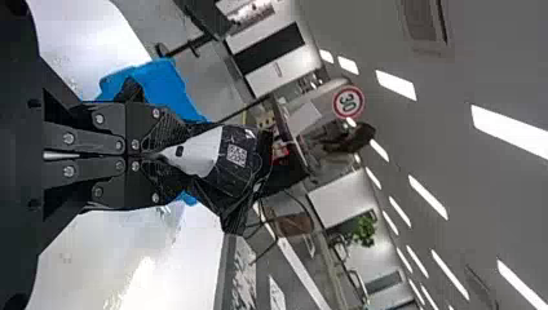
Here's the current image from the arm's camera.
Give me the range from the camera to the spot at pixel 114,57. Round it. 23 in.
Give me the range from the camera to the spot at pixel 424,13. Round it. 114 in.
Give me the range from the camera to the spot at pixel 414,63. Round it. 137 in.
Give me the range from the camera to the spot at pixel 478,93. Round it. 106 in.
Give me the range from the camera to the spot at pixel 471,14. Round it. 93 in.
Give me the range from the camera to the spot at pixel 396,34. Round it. 140 in.
